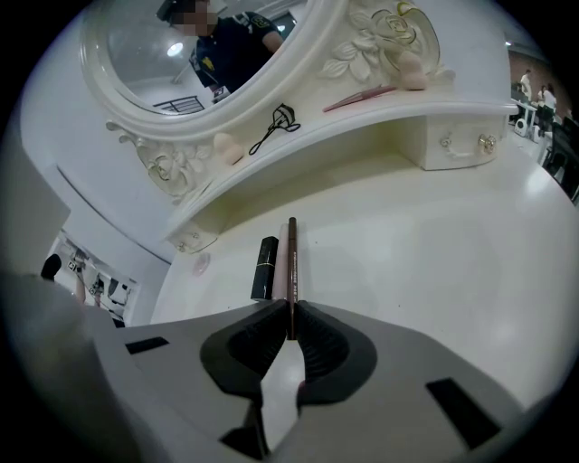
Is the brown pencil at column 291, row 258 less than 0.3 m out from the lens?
yes

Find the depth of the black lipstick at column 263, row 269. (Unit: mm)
Its depth is about 141 mm.

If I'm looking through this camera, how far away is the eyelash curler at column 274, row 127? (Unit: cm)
17.7 cm from the camera.

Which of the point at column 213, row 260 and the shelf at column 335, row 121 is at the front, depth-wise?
The shelf at column 335, row 121 is the nearer one.

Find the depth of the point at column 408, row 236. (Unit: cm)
Its depth is about 10.5 cm.

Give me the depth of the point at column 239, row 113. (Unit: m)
I'd say 0.168 m.

